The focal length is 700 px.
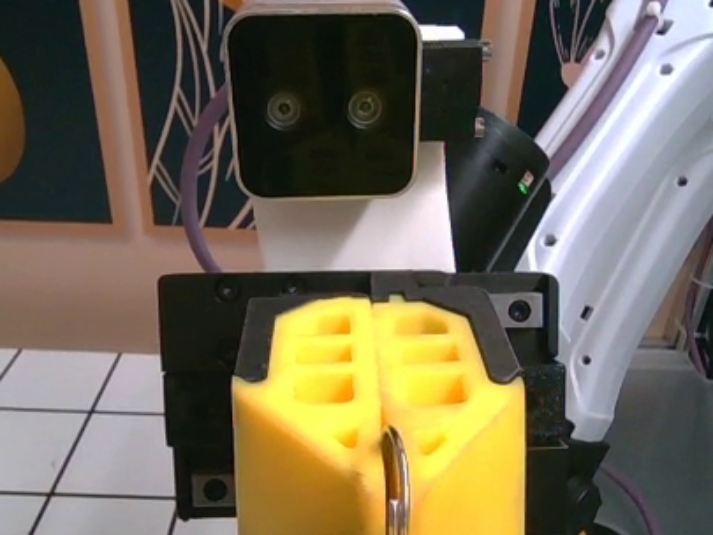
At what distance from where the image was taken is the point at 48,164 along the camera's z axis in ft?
2.242

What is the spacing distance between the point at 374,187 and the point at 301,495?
0.282 feet

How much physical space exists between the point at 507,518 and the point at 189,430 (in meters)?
0.089

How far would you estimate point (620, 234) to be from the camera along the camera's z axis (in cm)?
34.5

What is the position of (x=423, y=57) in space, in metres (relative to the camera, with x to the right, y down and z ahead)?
(0.015, -0.047, 0.161)

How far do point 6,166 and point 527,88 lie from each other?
0.503m

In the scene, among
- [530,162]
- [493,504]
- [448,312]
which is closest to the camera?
[493,504]

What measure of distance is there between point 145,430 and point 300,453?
0.536m

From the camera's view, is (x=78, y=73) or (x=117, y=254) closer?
(x=78, y=73)

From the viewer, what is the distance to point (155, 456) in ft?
1.864

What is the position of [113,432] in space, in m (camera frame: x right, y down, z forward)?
(-0.210, 0.142, 0.593)

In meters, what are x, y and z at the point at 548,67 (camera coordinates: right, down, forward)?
(0.174, -0.180, 0.642)

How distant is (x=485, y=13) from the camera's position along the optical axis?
0.620m

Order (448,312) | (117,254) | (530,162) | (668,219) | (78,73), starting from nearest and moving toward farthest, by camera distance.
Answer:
(448,312), (530,162), (668,219), (78,73), (117,254)

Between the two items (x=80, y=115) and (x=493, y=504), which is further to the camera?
(x=80, y=115)

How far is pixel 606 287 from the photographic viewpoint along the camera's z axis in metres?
0.372

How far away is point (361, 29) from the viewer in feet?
0.506

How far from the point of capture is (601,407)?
1.262 ft

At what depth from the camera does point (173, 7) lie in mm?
619

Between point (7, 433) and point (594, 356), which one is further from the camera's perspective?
point (7, 433)

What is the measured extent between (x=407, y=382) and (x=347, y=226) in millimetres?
69

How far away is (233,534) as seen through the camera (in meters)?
0.501

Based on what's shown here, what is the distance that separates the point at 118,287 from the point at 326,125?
626 mm
